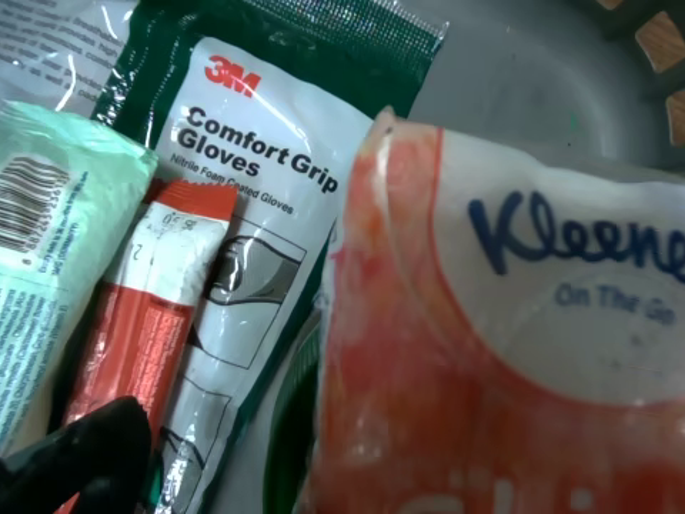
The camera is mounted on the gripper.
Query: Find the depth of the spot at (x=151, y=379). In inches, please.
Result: 4.8 in
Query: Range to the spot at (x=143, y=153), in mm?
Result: 127 mm
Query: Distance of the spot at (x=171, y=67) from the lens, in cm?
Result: 14.1 cm
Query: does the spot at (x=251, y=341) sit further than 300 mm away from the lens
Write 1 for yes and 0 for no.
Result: 0
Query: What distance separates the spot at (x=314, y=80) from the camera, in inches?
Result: 5.7 in
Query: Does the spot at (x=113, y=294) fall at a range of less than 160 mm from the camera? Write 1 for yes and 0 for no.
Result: 1
